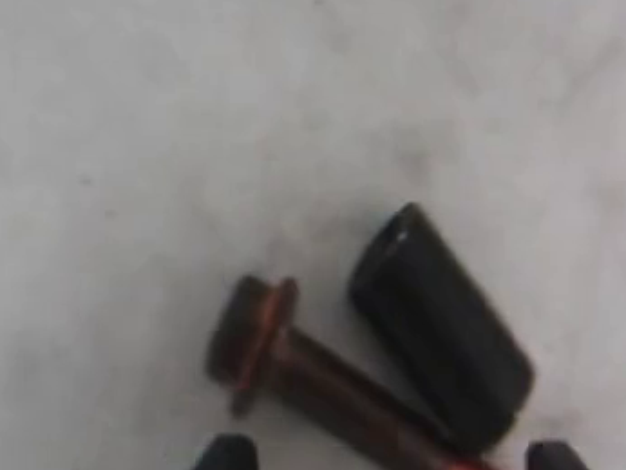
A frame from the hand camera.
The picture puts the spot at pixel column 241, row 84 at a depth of 15.1 cm.
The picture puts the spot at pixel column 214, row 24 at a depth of 14.9 cm.
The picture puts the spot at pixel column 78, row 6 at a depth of 14.7 cm.
